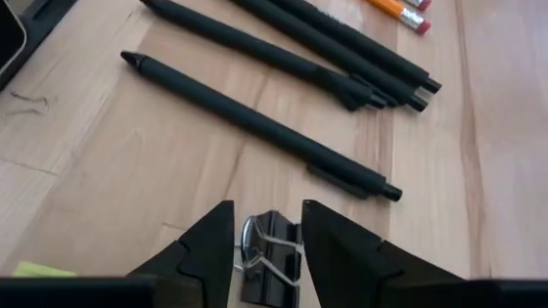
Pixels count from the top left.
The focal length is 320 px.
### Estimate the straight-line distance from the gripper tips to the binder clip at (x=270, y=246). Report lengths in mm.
18 mm

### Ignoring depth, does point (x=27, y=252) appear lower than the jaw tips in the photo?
Yes

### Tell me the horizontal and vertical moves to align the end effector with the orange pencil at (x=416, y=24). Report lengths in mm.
Right by 103 mm; up by 65 mm

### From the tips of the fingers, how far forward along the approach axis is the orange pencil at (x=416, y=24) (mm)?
120 mm

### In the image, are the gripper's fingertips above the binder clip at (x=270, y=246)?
Yes

